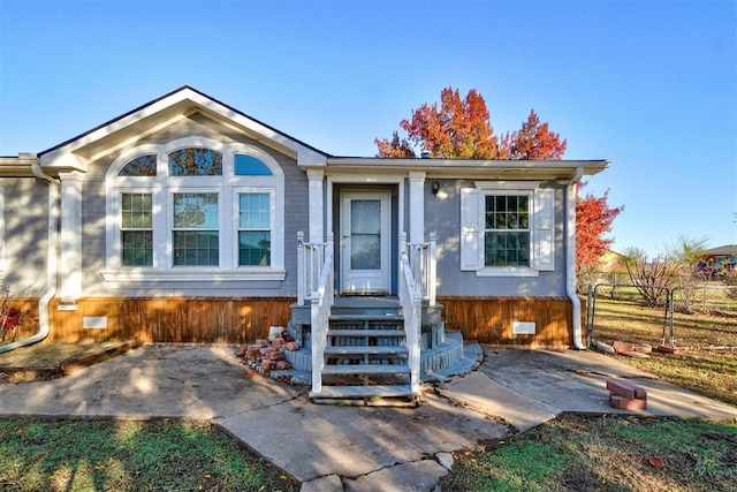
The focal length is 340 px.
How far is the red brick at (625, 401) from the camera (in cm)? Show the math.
Endpoints: (608, 400), (646, 406)
Actual size: about 40.1 cm
Size in pixels = sqrt((646 - 608)^2 + (406 - 400)^2) = 38 px
Distance = focal length * actual size / size in pixels = 340 * 40.1 / 38 = 358.8 cm
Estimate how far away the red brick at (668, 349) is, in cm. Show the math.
Endpoints: (655, 348), (678, 350)
Actual size: about 38.3 cm
Size in pixels = sqrt((678 - 655)^2 + (350 - 348)^2) = 23 px
Distance = focal length * actual size / size in pixels = 340 * 38.3 / 23 = 566.2 cm
